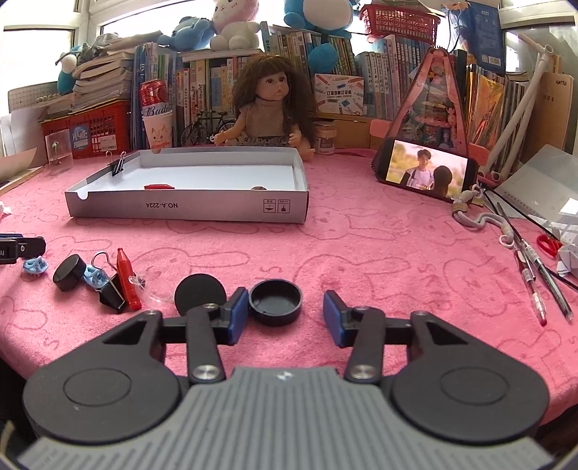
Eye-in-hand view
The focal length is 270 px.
The black cylinder near (69,277) to the black binder clip near (112,297), how far?
49 millimetres
I need to know which of the phone near (428,174) and the flat black disc near (199,295) is farther from the camera.
the phone
How far back from the lens is point (167,244)?
232 millimetres
Can you tell how far the white box near (188,210) is from the camera?
266 millimetres
Find the depth of point (138,85).
558 millimetres
What distance is the black binder clip near (112,297) from the camera at?
154 millimetres
Depth ordering question: point (447,155) in front of the upturned black cap near (275,302) relative to the camera?
nope
Estimate depth: point (317,144).
566 millimetres
